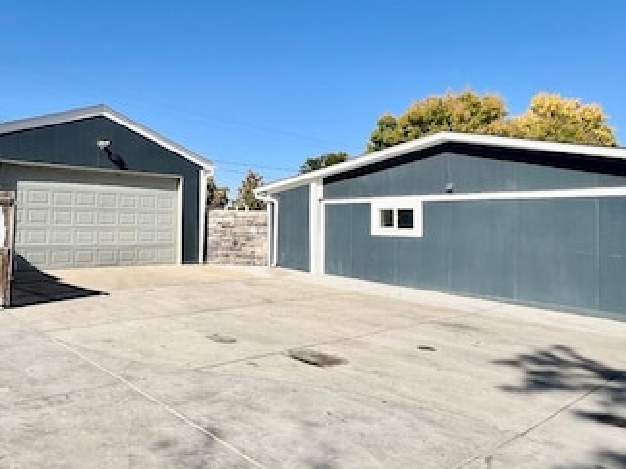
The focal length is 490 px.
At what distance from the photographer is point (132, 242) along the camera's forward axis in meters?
13.0

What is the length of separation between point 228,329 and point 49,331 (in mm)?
2365

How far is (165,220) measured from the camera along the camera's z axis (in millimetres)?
13798

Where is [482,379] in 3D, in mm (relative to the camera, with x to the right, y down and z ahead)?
(1541, 1395, 5438)

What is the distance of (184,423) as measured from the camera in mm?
3583

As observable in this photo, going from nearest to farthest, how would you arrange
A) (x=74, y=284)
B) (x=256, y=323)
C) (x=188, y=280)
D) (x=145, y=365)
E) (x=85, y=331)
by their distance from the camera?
1. (x=145, y=365)
2. (x=85, y=331)
3. (x=256, y=323)
4. (x=74, y=284)
5. (x=188, y=280)

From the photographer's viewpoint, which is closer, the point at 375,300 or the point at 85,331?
the point at 85,331

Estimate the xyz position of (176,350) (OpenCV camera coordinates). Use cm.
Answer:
(-159, 131, 545)

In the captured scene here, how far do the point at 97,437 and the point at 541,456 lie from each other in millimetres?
2968

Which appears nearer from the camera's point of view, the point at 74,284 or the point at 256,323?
the point at 256,323

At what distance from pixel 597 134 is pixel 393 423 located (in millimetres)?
34882

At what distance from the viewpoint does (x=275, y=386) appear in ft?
15.0

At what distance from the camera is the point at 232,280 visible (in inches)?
460

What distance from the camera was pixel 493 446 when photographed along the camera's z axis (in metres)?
3.86

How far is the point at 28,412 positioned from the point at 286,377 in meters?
2.34

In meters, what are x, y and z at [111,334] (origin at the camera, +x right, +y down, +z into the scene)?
(-2.58, 1.28, 5.86)

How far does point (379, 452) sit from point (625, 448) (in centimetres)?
175

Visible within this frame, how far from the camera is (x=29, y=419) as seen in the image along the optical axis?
3346mm

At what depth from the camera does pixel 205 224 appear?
1503 cm

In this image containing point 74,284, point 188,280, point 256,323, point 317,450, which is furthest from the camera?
point 188,280

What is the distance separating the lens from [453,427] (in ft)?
13.5

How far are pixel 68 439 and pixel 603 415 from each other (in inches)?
166

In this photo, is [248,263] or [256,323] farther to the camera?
[248,263]
